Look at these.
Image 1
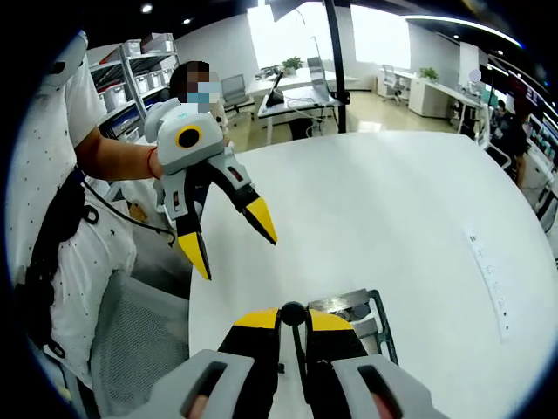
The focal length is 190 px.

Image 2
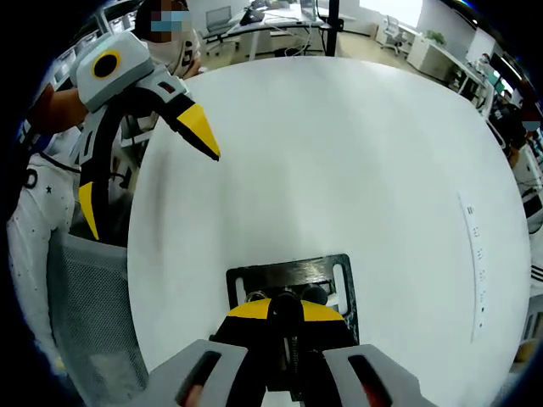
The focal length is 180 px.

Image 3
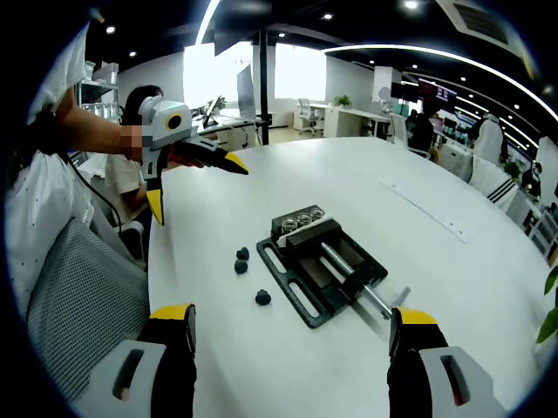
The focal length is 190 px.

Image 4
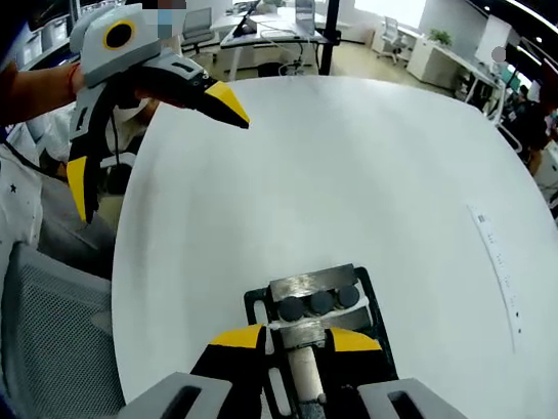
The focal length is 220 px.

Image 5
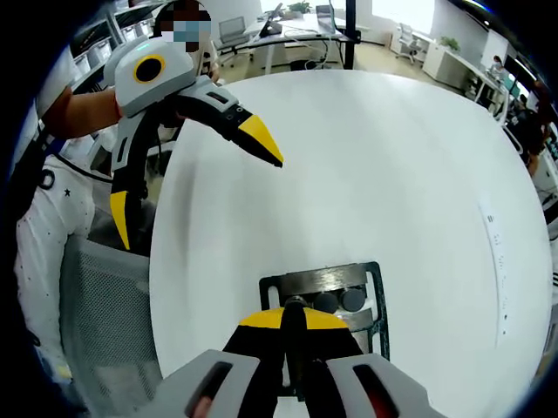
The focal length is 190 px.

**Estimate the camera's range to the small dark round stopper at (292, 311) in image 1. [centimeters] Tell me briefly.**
11.8 cm or so.

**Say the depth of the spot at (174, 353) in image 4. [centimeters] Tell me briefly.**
Roughly 17.6 cm.

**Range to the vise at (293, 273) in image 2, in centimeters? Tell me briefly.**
Maybe 15.0 cm.

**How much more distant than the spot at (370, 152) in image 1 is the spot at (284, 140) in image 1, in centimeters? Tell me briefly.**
The gap is 163.5 cm.

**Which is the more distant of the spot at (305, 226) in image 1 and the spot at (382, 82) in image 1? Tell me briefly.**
The spot at (382, 82) in image 1 is farther.

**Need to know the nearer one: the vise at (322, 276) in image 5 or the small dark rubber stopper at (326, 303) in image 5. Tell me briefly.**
The small dark rubber stopper is closer to the camera.

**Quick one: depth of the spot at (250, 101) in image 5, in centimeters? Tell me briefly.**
Somewhere near 34.6 cm.

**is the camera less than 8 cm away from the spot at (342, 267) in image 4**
No

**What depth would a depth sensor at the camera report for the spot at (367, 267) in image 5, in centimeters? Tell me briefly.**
It's 19.4 cm away.

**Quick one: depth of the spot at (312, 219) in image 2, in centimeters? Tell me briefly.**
I'd estimate 20.9 cm.

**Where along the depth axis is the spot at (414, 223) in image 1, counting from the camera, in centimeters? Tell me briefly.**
About 31.4 cm from the camera.

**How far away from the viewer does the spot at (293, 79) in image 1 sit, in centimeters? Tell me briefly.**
Approximately 176.3 cm.

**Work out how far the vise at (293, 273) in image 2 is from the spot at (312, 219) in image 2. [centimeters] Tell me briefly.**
Just about 8.0 cm.

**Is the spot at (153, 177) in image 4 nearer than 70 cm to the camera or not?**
Yes

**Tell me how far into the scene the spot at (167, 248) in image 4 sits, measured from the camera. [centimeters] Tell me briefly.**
Roughly 24.3 cm.

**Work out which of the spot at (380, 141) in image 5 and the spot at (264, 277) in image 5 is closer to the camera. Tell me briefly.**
That's the spot at (264, 277) in image 5.

